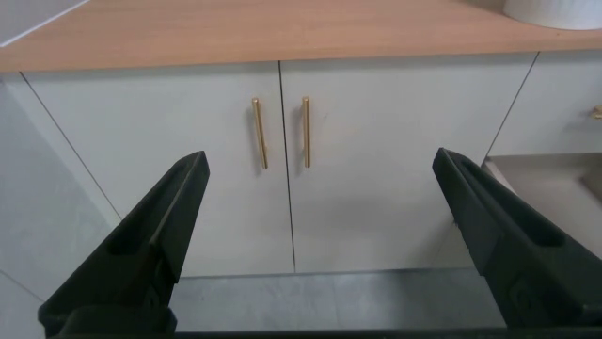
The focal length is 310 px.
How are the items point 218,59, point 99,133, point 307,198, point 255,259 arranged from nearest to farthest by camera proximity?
1. point 218,59
2. point 99,133
3. point 307,198
4. point 255,259

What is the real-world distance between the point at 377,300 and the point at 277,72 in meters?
0.757

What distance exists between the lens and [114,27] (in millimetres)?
485

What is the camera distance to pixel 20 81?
0.459 m

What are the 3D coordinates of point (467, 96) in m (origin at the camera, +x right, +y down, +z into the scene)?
(0.282, -0.128, 0.510)

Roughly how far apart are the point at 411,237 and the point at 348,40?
1.800 ft

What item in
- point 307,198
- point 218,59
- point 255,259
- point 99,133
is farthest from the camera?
point 255,259

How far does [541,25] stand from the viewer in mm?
473

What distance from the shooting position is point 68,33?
47.7 cm

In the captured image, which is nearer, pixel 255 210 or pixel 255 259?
pixel 255 210

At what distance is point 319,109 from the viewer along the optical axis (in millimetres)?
513

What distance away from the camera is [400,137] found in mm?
563

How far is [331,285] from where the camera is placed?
0.960 metres

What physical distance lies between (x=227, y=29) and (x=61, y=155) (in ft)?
1.254

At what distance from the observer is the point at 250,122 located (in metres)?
0.523

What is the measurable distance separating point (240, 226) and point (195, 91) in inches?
13.74

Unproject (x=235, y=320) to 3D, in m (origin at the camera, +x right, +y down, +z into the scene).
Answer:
(-0.184, 0.426, 0.888)

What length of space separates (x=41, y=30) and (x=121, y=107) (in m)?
0.176

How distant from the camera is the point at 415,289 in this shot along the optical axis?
0.946 m

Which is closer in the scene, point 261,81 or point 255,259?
point 261,81

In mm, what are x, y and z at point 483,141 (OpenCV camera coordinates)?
(351, -61, 582)

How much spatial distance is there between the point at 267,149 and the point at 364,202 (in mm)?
261
